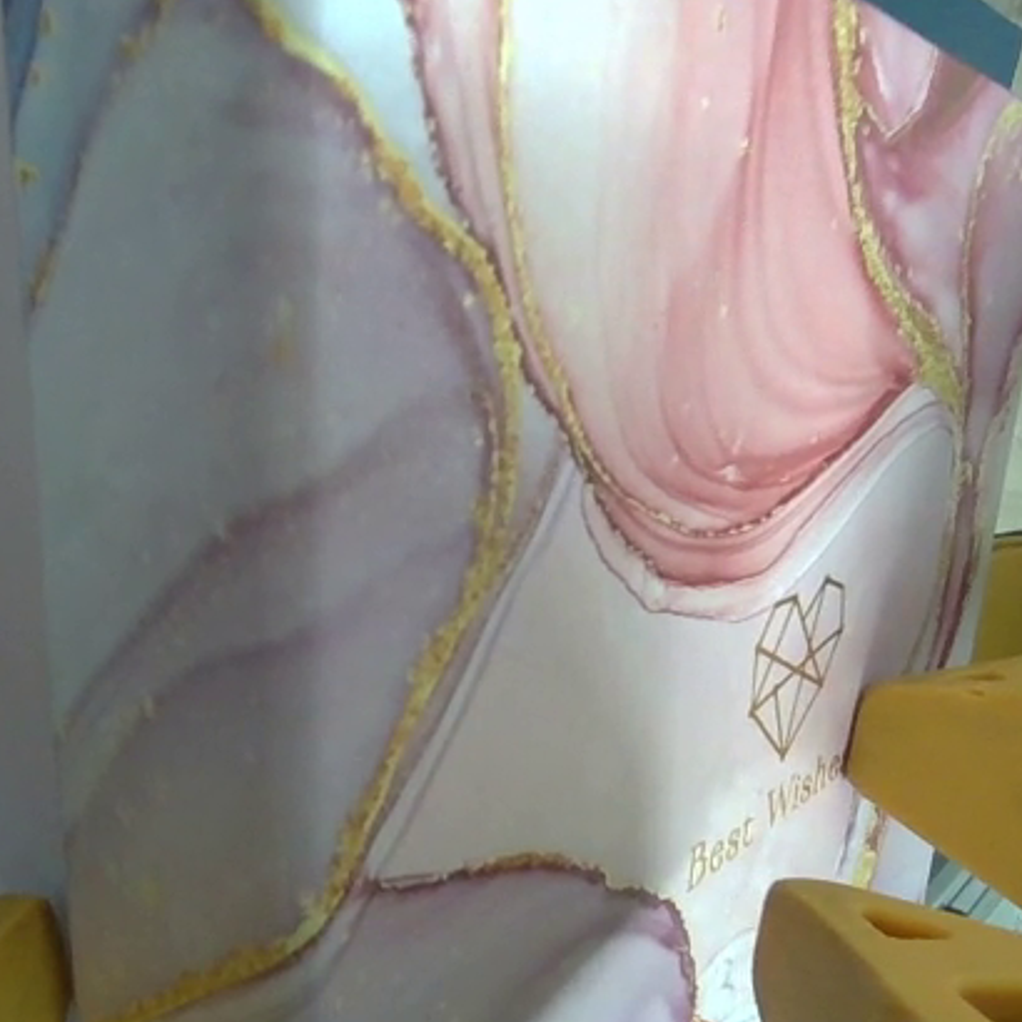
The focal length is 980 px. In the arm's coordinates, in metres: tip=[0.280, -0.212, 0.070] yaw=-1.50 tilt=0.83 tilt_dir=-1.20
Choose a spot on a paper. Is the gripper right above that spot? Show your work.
Paper: at (267, 482)
Going straight down, the gripper lands at: (402, 929)
Offset right in the image ~ -0.028 m
Offset up in the image ~ 0.048 m
Image right, in the arm's axes = (cos(yaw), sin(yaw)) = (cos(-1.50), sin(-1.50)) = (0.071, -0.997)
Image up, in the arm's axes = (-sin(yaw), cos(yaw)) = (0.997, 0.071)
Move = offset right * image right + offset up * image up = -0.028 * (0.071, -0.997) + 0.048 * (0.997, 0.071) = (0.046, 0.031) m
New position = tip + move = (0.280, -0.212) + (0.046, 0.031) = (0.326, -0.181) m
Length of the move = sqrt(0.046**2 + 0.031**2) = 0.055 m
Lined up (within 0.02 m)? 0.055 >= 0.02, so no
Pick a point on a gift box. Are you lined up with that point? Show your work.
Gift box: at (427, 606)
Going straight down, the gripper lands at: (402, 929)
Offset right in the image ~ -0.017 m, after correcting for the viewing angle (in raw pixels, the point is right of the landing spot)
Offset up in the image ~ 0.039 m
Image right, in the arm's axes = (cos(yaw), sin(yaw)) = (cos(-1.50), sin(-1.50)) = (0.071, -0.997)
Image up, in the arm's axes = (-sin(yaw), cos(yaw)) = (0.997, 0.071)
Move = offset right * image right + offset up * image up = -0.017 * (0.071, -0.997) + 0.039 * (0.997, 0.071) = (0.038, 0.020) m
New position = tip + move = (0.280, -0.212) + (0.038, 0.020) = (0.318, -0.192) m
Length of the move = sqrt(0.038**2 + 0.020**2) = 0.043 m
Lined up (within 0.02 m)? 0.043 >= 0.02, so no
